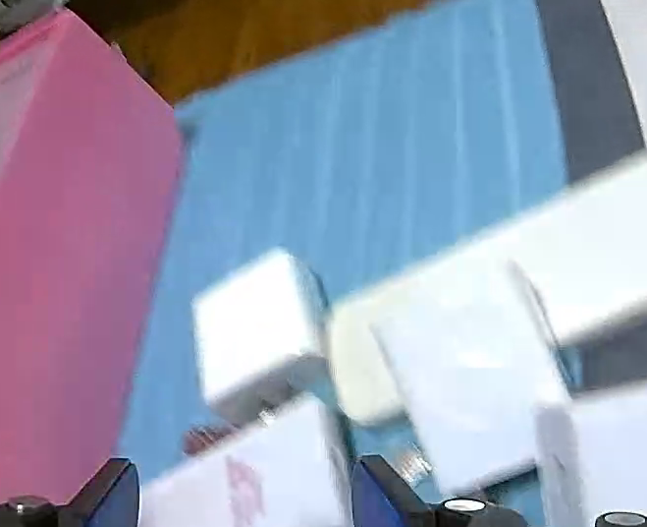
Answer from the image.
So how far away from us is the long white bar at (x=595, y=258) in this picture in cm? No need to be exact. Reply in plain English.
It's about 22 cm away.
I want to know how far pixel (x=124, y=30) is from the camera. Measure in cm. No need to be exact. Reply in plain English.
Depth: 161 cm.
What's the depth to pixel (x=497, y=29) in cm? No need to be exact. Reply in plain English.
I'd estimate 33 cm.
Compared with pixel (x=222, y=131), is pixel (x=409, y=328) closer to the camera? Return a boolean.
True
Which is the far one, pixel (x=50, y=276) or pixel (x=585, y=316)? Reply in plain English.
pixel (x=50, y=276)
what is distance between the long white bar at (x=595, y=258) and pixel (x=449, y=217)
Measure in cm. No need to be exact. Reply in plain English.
Around 7 cm, point to point.
